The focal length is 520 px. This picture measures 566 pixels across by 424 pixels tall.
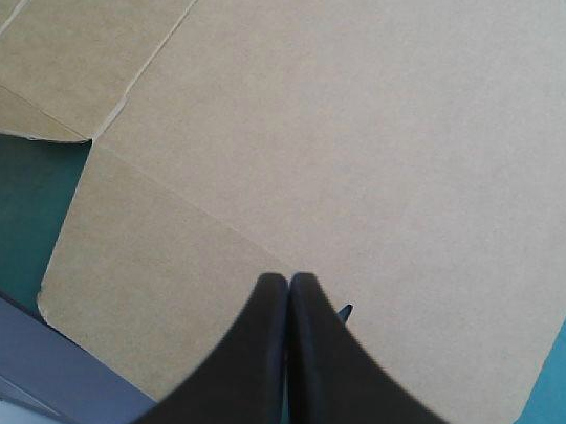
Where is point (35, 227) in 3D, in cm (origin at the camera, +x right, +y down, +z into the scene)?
(-14.5, 0.9, 30.6)

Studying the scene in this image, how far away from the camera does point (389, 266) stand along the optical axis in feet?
0.962

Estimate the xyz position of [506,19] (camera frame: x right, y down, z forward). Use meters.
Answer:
(0.138, -0.119, 0.316)

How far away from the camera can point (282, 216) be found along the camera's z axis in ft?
0.986

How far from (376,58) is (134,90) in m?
0.152

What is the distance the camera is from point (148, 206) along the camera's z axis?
1.000 feet

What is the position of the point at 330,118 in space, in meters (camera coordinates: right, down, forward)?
(0.029, -0.056, 0.309)

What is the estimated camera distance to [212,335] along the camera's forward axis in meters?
0.291

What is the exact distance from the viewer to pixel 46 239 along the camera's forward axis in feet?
1.000

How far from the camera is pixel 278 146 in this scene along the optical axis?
0.308m

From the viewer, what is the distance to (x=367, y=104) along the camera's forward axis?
1.017 feet

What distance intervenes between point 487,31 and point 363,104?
90 mm

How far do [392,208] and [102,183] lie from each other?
0.172 metres

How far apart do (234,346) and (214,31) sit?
27.4cm

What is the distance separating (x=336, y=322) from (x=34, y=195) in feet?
0.875

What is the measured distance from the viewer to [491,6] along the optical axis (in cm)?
31.8

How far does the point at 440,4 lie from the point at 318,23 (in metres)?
0.078

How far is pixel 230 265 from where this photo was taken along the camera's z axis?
0.297m
